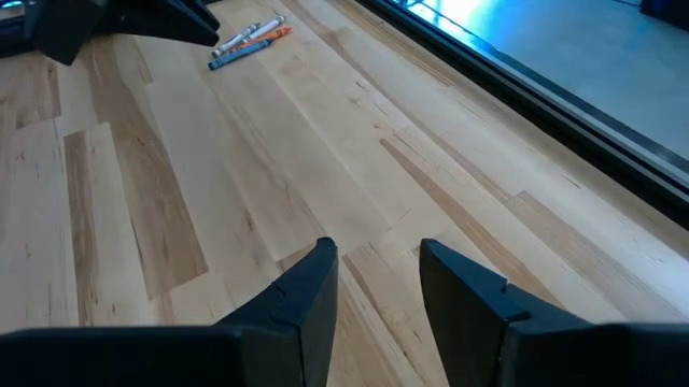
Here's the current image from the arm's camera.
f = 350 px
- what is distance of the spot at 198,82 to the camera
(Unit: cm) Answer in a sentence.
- Relative to the camera, the spot at 198,82 sits at a depth of 40.4 centimeters.
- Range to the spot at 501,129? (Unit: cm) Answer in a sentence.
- The photo places the spot at 501,129 at a depth of 33.5 centimeters.
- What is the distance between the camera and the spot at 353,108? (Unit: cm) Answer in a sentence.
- Relative to the camera, the spot at 353,108 sits at a depth of 36.4 centimeters.
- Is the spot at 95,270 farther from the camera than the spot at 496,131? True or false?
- false
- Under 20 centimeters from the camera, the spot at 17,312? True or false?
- false
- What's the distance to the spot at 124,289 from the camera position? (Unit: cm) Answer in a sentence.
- The distance from the camera to the spot at 124,289 is 24.7 centimeters.
